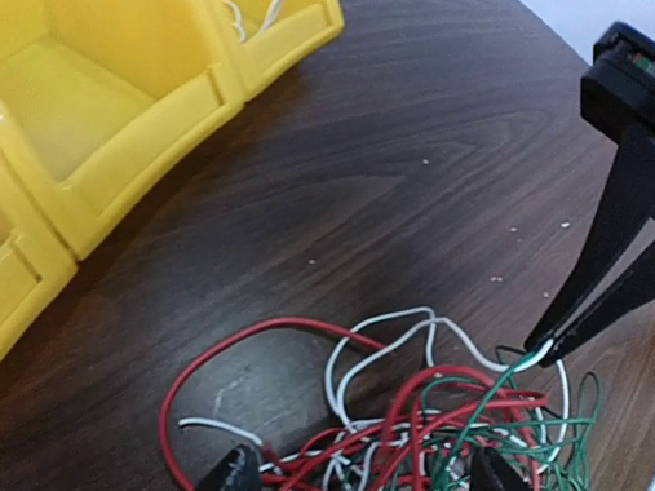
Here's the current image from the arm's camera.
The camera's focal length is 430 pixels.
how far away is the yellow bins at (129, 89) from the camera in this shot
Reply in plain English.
The yellow bins at (129, 89) is at a depth of 0.234 m.

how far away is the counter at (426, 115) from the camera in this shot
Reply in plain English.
The counter at (426, 115) is at a depth of 0.310 m.

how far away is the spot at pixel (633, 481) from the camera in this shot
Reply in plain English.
The spot at pixel (633, 481) is at a depth of 0.201 m.

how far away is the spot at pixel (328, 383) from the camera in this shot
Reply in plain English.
The spot at pixel (328, 383) is at a depth of 0.186 m.

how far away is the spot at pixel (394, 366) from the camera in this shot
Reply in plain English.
The spot at pixel (394, 366) is at a depth of 0.201 m.

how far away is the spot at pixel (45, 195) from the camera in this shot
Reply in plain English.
The spot at pixel (45, 195) is at a depth of 0.135 m.

